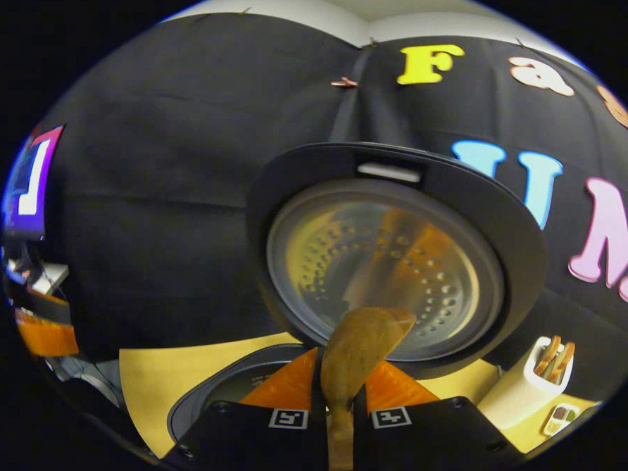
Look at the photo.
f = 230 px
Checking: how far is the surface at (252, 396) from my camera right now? about 7.2 cm
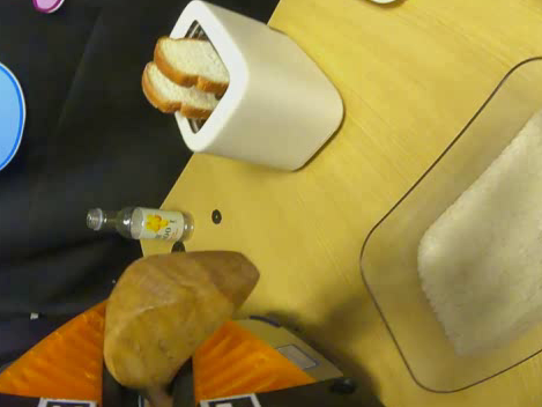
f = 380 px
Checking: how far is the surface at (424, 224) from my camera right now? about 33.6 cm
